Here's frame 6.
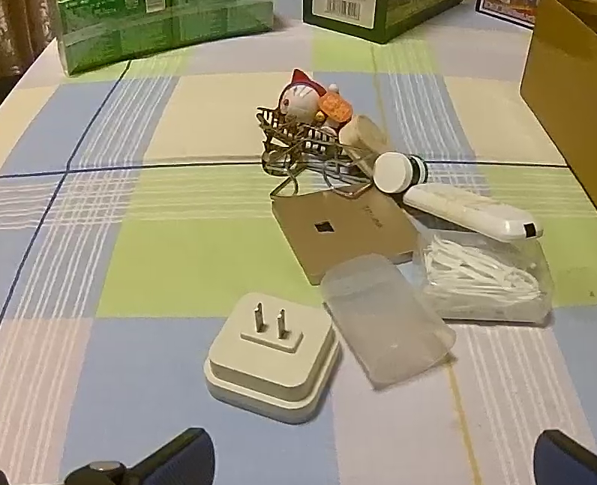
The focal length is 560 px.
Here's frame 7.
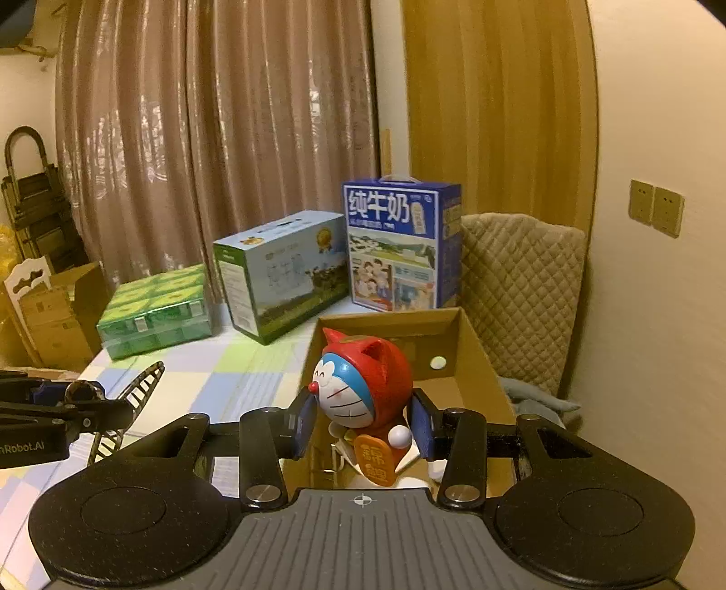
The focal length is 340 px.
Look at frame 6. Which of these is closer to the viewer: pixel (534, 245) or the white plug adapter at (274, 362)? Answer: the white plug adapter at (274, 362)
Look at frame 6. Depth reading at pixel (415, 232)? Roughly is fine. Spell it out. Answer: three hundred ninety-one millimetres
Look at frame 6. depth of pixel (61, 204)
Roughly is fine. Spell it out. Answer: four hundred thirty-two millimetres
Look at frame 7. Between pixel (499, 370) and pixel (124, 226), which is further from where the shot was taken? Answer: pixel (124, 226)
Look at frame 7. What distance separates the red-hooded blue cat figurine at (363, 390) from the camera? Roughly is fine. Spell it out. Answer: one hundred nineteen millimetres
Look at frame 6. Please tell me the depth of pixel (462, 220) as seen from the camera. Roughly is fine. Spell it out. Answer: three hundred sixty-six millimetres
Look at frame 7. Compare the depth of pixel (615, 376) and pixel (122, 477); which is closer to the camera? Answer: pixel (122, 477)
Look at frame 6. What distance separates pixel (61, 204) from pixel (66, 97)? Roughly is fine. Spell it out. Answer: one hundred ninety-nine millimetres
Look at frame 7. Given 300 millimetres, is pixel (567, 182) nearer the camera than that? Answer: no
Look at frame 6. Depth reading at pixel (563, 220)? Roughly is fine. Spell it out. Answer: four hundred eighteen millimetres
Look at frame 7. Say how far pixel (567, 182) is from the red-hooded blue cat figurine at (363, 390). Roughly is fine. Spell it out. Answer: eight hundred thirty-seven millimetres
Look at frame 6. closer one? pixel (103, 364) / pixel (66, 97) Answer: pixel (103, 364)
